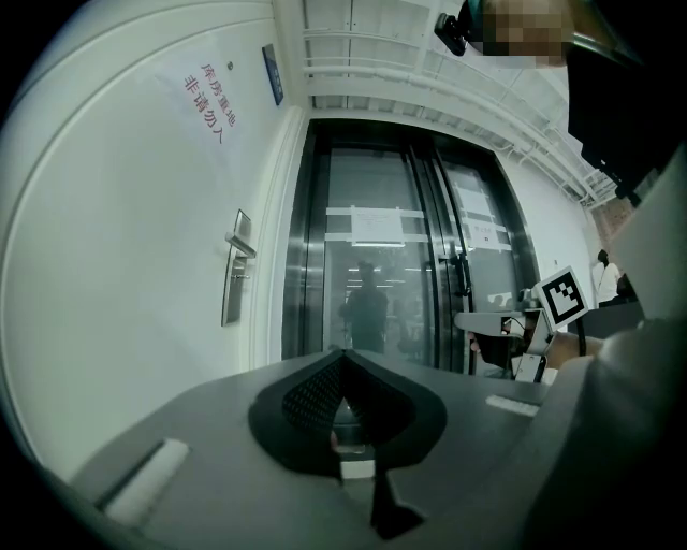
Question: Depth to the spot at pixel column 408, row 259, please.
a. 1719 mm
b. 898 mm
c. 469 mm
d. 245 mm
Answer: b.

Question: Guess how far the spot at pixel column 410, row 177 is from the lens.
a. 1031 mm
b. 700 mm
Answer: a.

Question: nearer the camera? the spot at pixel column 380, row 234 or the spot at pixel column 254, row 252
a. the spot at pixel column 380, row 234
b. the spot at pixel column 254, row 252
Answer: b.

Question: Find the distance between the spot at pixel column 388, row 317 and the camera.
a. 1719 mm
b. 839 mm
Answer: b.

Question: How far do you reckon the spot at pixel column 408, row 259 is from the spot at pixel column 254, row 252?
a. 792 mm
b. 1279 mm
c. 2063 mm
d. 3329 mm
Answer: a.

